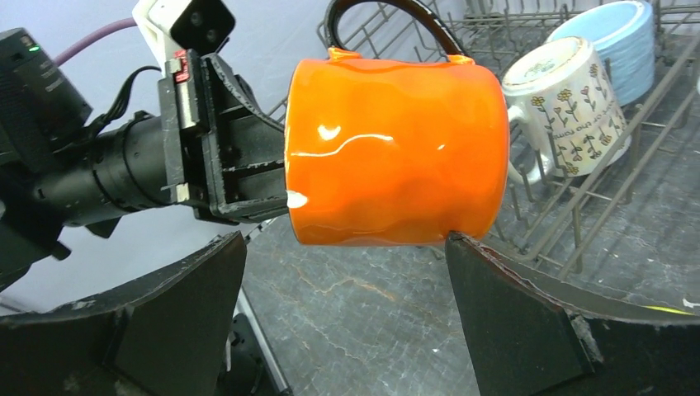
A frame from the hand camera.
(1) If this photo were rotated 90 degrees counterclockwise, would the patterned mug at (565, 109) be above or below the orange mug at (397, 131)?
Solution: Above.
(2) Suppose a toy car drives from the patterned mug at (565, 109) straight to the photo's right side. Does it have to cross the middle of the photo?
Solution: No.
